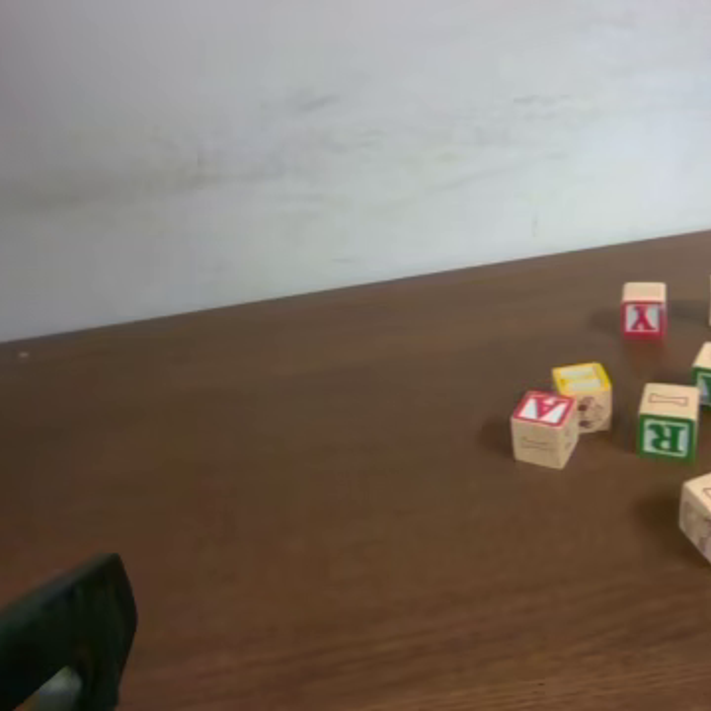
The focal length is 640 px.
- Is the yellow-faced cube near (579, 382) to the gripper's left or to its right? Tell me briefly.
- The yellow-faced cube near (579, 382)? right.
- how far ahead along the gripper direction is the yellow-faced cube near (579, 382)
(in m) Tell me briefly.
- 0.268 metres forward.
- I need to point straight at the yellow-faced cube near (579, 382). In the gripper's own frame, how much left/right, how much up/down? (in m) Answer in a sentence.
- It's 0.077 metres right and 0.110 metres down.
